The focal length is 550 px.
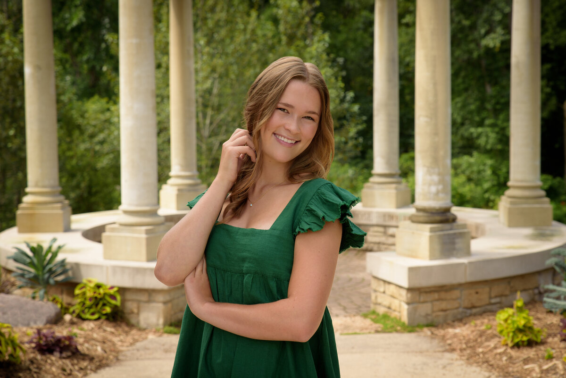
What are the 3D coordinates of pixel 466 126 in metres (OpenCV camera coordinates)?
(8.51, -2.91, 25.47)

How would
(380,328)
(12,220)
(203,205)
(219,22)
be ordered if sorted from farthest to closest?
1. (219,22)
2. (12,220)
3. (380,328)
4. (203,205)

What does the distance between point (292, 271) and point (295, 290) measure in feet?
0.39

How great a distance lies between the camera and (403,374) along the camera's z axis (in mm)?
6906

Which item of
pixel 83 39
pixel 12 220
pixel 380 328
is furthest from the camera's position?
pixel 83 39

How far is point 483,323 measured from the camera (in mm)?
8680

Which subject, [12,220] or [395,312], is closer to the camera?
[395,312]

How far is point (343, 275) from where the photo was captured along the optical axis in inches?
526

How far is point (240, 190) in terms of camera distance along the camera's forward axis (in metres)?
2.93

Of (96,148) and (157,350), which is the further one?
(96,148)

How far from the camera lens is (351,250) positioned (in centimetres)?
1623

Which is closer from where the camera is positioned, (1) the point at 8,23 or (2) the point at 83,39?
(1) the point at 8,23

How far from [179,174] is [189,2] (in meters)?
4.64

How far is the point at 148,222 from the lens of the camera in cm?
949

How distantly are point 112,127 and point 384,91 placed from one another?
37.7 ft

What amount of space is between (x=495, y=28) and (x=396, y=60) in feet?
29.4

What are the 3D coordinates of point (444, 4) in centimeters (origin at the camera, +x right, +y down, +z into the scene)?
(280, -321, 953)

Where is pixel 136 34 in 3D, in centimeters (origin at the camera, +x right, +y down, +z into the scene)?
(-250, -263, 935)

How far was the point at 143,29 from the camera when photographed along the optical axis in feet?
30.8

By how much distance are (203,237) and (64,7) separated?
27.7m

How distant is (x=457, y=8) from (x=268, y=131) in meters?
23.6

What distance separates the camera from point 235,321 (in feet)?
8.41

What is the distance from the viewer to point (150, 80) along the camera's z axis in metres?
9.52
